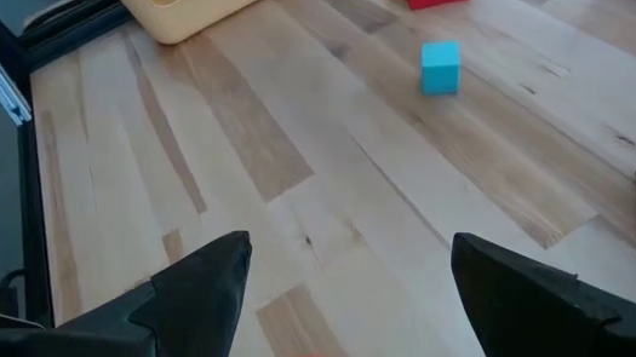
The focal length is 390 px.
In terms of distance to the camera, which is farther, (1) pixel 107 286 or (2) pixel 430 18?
(2) pixel 430 18

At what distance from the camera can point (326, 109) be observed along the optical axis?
362 millimetres

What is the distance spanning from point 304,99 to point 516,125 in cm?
18.5

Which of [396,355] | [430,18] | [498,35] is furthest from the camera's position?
[430,18]

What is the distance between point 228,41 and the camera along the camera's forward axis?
468 millimetres

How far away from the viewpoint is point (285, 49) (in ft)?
1.417

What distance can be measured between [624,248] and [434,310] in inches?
4.70

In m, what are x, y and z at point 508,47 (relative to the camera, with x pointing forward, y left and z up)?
(0.353, -0.171, 0.118)

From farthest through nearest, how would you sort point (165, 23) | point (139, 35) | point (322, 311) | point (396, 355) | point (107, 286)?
1. point (139, 35)
2. point (165, 23)
3. point (107, 286)
4. point (322, 311)
5. point (396, 355)

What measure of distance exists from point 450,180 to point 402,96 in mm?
98

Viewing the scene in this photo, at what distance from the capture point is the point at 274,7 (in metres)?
0.487

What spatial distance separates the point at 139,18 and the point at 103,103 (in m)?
0.109

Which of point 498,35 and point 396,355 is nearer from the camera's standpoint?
point 396,355

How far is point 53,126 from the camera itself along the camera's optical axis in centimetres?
45.8

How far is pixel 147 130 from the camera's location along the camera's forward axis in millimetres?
410

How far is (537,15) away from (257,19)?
305mm

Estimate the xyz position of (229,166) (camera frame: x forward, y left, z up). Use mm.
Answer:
(350, 79, 11)

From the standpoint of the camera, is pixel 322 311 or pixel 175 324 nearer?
pixel 175 324

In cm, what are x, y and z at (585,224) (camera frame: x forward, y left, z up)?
(24.8, -17.0, -2.9)

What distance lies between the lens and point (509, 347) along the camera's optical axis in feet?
0.258

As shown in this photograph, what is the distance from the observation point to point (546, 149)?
28.5cm

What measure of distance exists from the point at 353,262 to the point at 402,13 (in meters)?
0.283

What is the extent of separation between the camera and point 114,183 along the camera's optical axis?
37.4 cm
